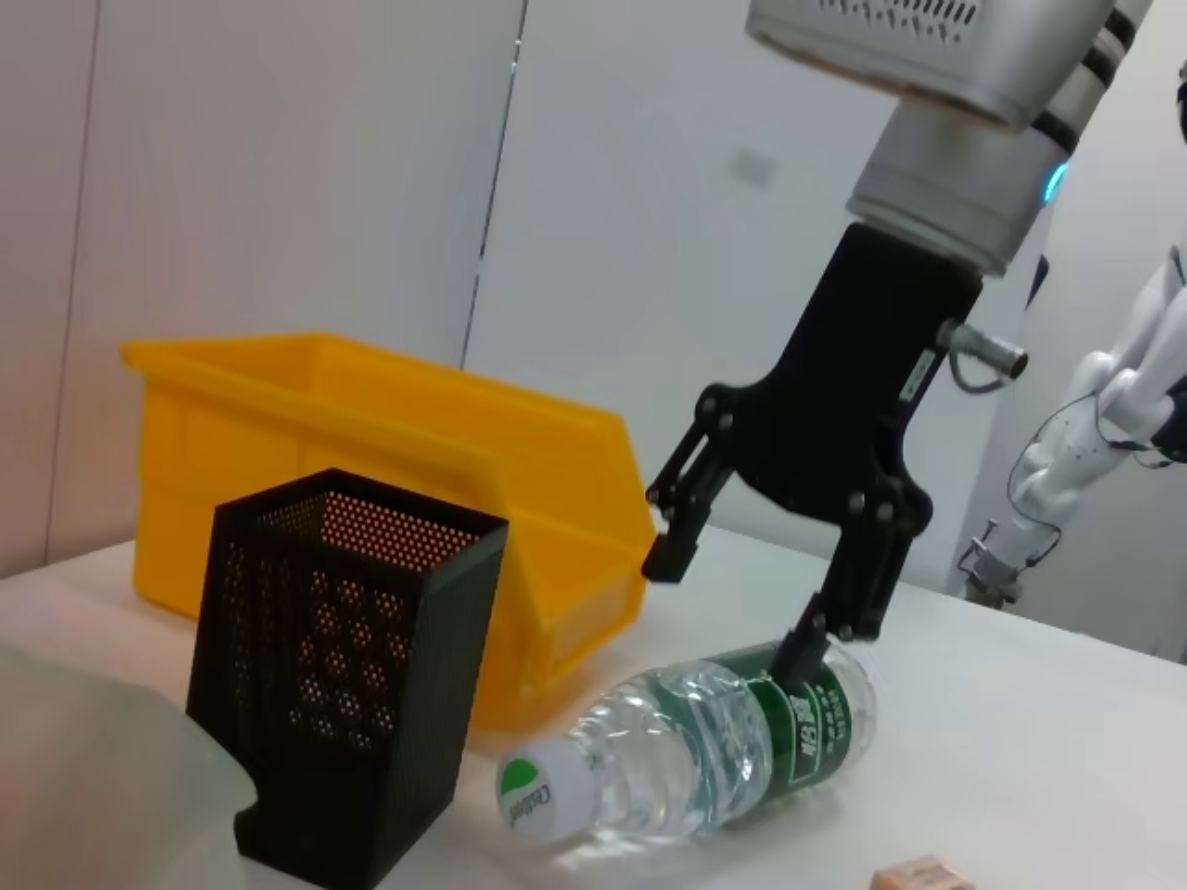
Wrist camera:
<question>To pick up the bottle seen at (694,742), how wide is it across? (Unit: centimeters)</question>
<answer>The bottle seen at (694,742): about 5.8 cm.</answer>
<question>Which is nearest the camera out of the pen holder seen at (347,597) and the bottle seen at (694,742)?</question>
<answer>The pen holder, by the look of it.</answer>
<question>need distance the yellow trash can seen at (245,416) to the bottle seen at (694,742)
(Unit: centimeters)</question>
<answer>Around 22.9 cm, point to point.</answer>
